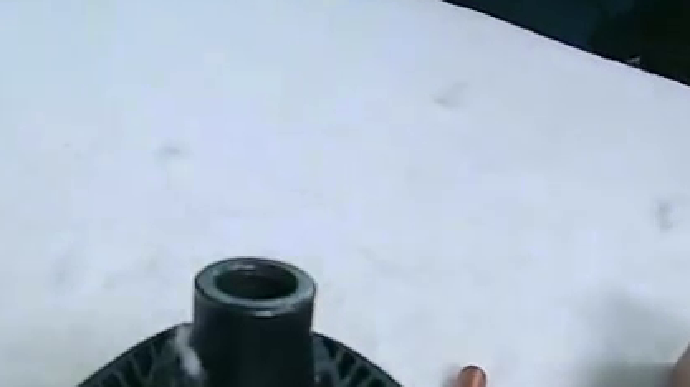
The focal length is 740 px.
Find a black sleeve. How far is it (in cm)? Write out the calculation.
Position in the image: (253, 369)
Endpoints: (182, 382), (313, 382)
Span in the image = 313 − 182 = 131 px
Physical span ≈ 2.1 cm
Depth = focal length × physical span / span in the image = 740 × 2.1 / 131 = 11.9 cm
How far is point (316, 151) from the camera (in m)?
0.338
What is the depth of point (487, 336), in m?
0.268
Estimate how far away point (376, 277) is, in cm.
28.5
